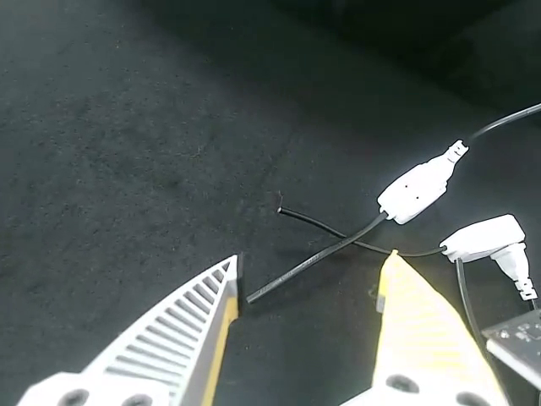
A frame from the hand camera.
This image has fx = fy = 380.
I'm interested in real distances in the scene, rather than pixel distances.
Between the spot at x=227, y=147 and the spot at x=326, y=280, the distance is 12.3 centimetres.
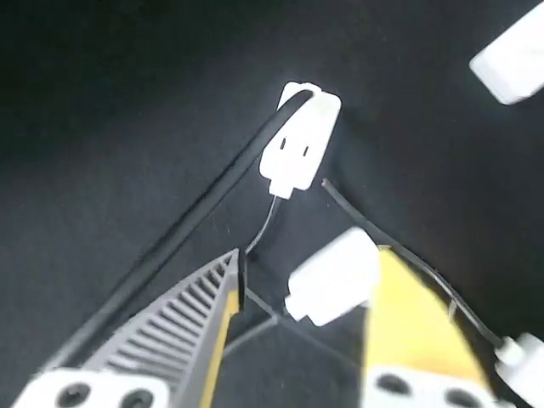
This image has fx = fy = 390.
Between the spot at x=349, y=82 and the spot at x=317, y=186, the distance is 5.6 centimetres.
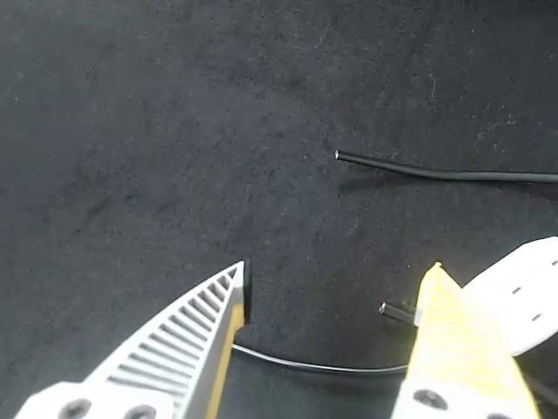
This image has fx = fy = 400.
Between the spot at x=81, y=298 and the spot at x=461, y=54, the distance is 24.1 centimetres.
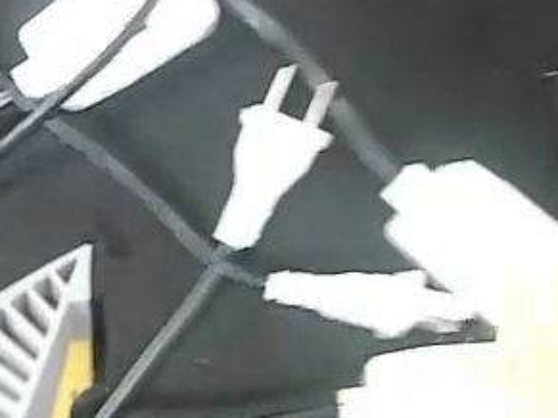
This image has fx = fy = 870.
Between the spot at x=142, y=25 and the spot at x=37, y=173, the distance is 5.5 centimetres.
